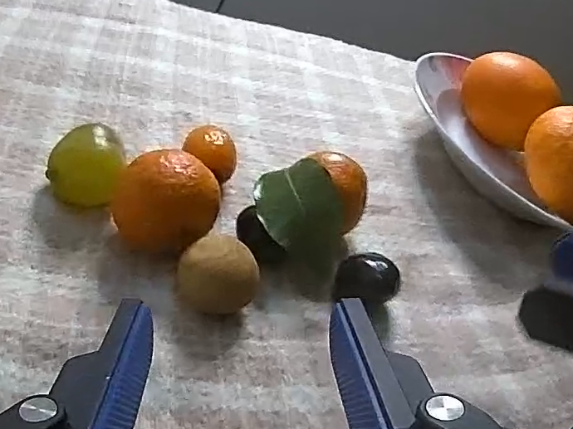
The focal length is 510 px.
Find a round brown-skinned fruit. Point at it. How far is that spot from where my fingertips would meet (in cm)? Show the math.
Where the fingertips would meet: at (241, 312), depth ≈ 13.1 cm
Round brown-skinned fruit: at (217, 275), depth ≈ 16.8 cm
Forward = object depth − fingertip depth = 16.8 − 13.1 = 3.7 cm
Right of the fingertips ≈ -0.8 cm
Down from the fingertips ≈ -0.3 cm
Total distance = √(forward² + right² + down²) = √(3.7² + (-0.8)² + (-0.3)²) = 3.8 cm
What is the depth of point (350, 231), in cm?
23.2
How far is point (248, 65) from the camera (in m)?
0.319
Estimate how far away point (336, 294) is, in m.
0.198
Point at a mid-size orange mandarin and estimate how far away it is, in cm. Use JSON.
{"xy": [164, 198], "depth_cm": 17.5}
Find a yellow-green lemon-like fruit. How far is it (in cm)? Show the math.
Position in the image: (85, 163)
Edge pixels: (69, 205), (101, 123)
Span in pixels = √((101 − 69)² + (205 − 123)²) = 88 px
True span ≈ 3.5 cm
Distance from the camera = focal length × true span / span in pixels = 510 × 3.5 / 88 = 20.3 cm
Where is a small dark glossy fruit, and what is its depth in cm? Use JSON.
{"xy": [368, 277], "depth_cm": 19.1}
